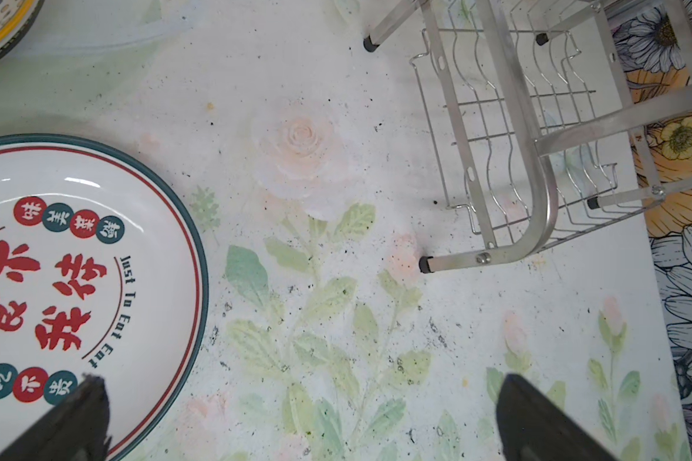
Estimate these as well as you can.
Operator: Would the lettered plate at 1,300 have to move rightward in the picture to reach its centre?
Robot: Yes.
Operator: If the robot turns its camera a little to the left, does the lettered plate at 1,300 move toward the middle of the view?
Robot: Yes.
